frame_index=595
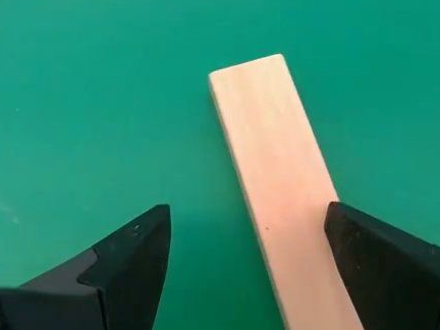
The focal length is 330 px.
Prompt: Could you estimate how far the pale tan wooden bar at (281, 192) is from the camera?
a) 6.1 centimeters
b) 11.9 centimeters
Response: b) 11.9 centimeters

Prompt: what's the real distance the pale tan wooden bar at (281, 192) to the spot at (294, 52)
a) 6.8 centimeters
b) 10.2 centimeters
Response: a) 6.8 centimeters

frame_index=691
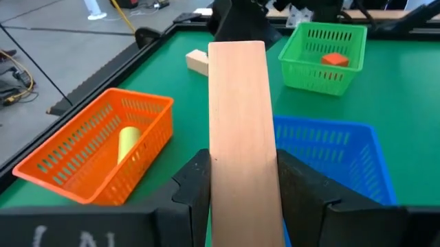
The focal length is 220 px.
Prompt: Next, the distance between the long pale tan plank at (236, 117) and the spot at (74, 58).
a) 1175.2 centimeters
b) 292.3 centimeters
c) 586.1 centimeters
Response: b) 292.3 centimeters

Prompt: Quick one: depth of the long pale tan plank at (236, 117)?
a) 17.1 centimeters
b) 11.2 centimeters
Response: b) 11.2 centimeters

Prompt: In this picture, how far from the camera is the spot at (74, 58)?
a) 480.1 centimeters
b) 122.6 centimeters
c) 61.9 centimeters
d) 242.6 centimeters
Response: d) 242.6 centimeters

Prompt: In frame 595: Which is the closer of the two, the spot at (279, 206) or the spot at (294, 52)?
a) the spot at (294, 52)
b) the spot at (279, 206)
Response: b) the spot at (279, 206)

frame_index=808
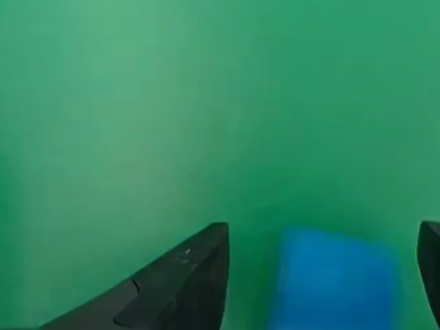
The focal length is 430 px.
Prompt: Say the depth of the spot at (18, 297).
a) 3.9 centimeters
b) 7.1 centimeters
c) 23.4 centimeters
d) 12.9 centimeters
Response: d) 12.9 centimeters

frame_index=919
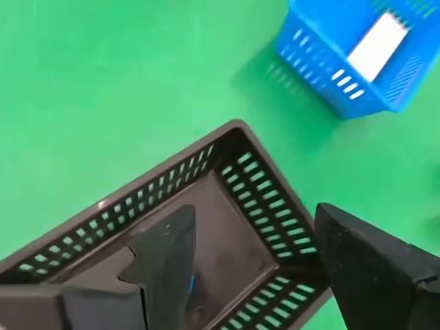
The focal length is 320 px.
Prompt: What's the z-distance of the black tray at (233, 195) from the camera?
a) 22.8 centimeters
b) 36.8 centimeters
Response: a) 22.8 centimeters

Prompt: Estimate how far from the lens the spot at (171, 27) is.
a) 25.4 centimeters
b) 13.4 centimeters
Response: a) 25.4 centimeters

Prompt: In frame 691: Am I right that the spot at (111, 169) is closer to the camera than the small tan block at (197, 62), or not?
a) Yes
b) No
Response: a) Yes

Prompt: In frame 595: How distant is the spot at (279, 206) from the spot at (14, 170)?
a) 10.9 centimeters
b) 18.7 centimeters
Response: a) 10.9 centimeters

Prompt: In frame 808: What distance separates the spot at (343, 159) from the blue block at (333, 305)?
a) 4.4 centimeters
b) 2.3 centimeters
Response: a) 4.4 centimeters

